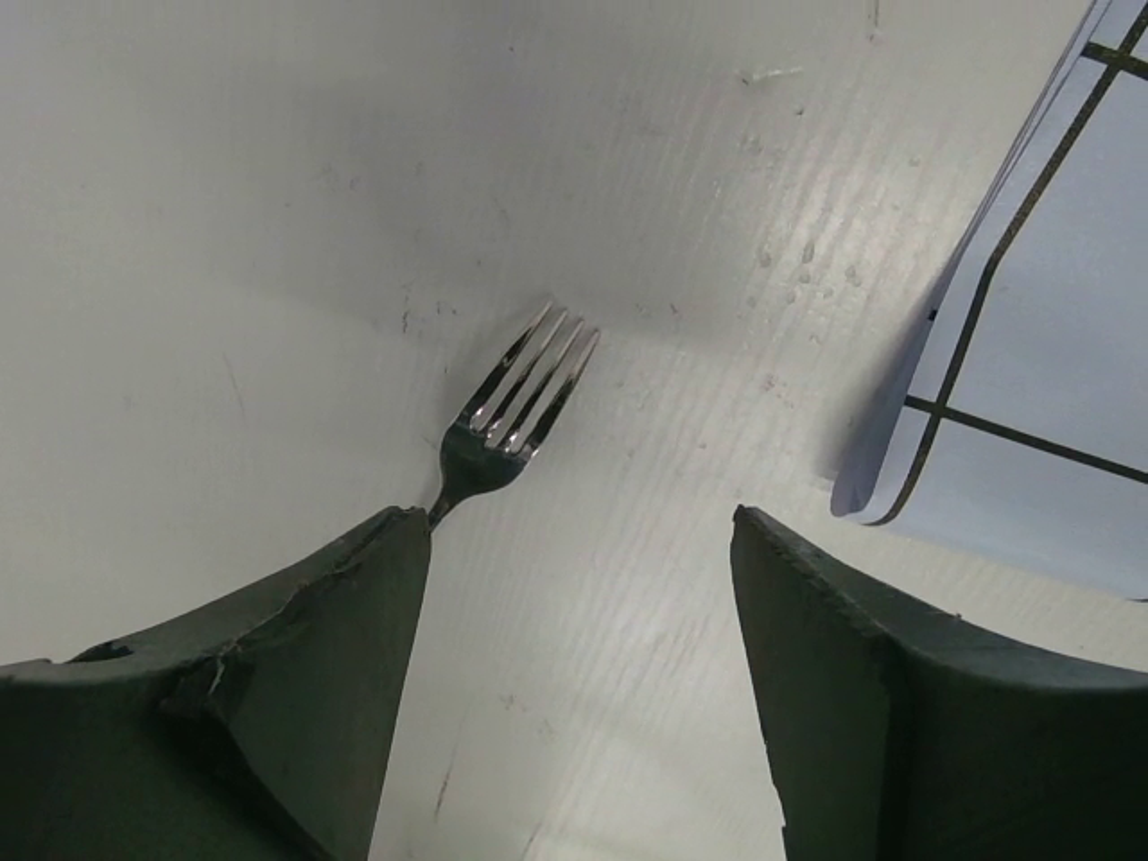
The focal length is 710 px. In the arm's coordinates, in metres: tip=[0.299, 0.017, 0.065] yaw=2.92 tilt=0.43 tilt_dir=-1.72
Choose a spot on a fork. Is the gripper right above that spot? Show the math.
Fork: at (508, 417)
Going straight down, the gripper lands at: (584, 422)
Offset right in the image: about -0.020 m
Offset up in the image: about 0.004 m
Image right, in the arm's axes = (cos(yaw), sin(yaw)) = (cos(2.92), sin(2.92)) = (-0.976, 0.220)
Image up, in the arm's axes = (-sin(yaw), cos(yaw)) = (-0.220, -0.976)
Move = offset right * image right + offset up * image up = -0.020 * (-0.976, 0.220) + 0.004 * (-0.220, -0.976) = (0.019, -0.008) m
Goal = tip + move = (0.299, 0.017) + (0.019, -0.008) = (0.318, 0.009) m
Length of the move = sqrt(0.019^2 + (-0.008)^2) = 0.021 m
Lined up (within 0.02 m)? 0.021 >= 0.02, so no
